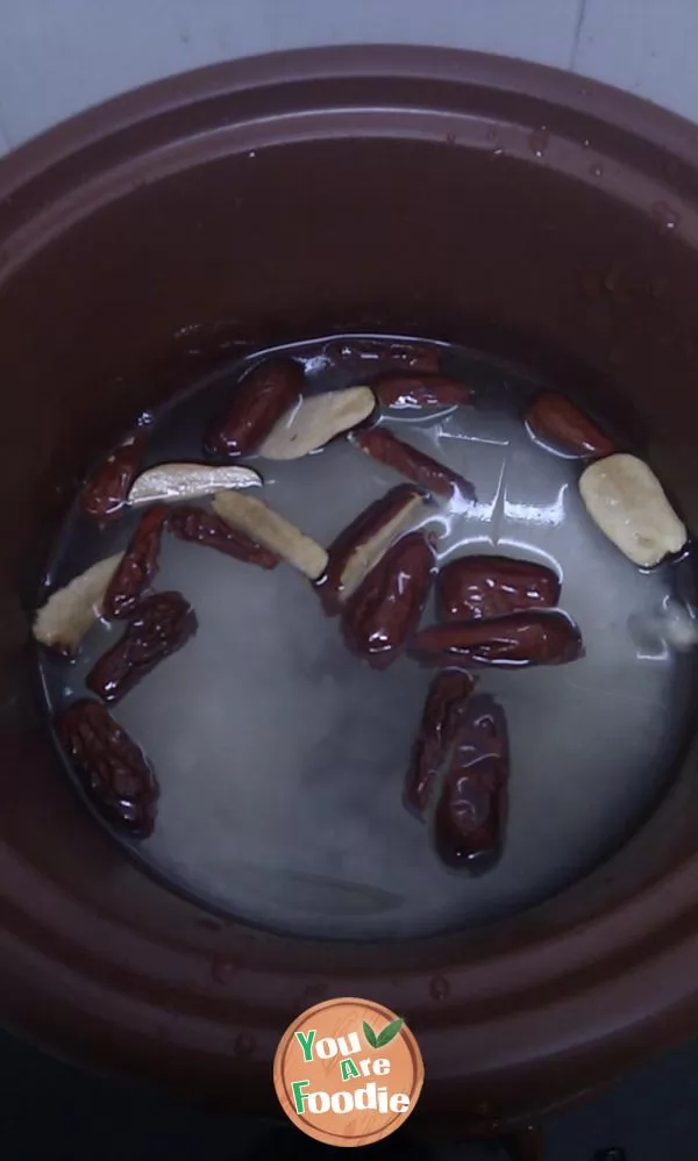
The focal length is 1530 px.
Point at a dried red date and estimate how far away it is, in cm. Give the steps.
Position in the image: (474, 789)
Opposite edges: (464, 866), (488, 699)
Apparent size = sqrt((488 - 464)^2 + (866 - 699)^2) = 169 px
True size ≈ 3.8 cm
Depth = focal length * true size / apparent size = 1530 * 3.8 / 169 = 34.4 cm
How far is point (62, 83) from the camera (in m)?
0.38
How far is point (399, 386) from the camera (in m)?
0.38
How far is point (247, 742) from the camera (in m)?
0.36
